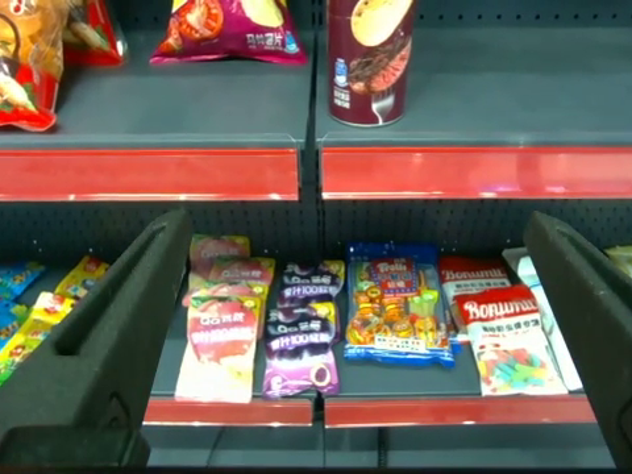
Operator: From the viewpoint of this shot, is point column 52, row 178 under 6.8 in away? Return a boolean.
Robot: false
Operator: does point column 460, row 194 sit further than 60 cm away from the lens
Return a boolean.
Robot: false
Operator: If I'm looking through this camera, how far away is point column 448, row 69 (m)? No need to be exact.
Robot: 0.44 m
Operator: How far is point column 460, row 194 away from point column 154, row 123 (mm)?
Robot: 258 mm
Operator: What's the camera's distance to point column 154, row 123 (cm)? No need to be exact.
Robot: 36 cm
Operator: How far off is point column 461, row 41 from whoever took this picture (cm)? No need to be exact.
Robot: 52 cm
